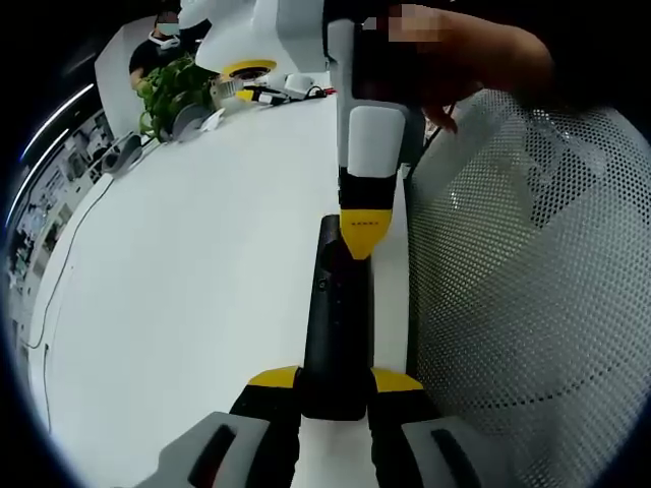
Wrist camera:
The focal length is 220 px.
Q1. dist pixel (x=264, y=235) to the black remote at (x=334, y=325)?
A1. 10.3 centimeters

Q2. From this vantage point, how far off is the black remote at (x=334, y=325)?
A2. 12.5 centimeters

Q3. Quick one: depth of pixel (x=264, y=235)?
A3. 18.1 centimeters

